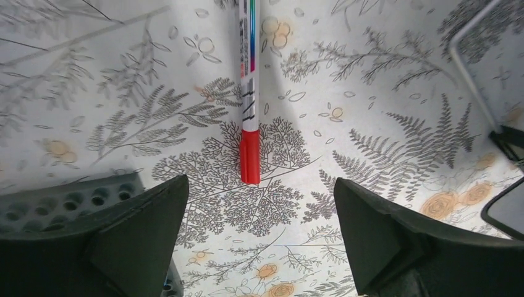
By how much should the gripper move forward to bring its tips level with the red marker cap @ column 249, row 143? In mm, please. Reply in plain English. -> Close to 31 millimetres.
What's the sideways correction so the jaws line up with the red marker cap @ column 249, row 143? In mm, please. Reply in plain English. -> Estimate: 6 millimetres left.
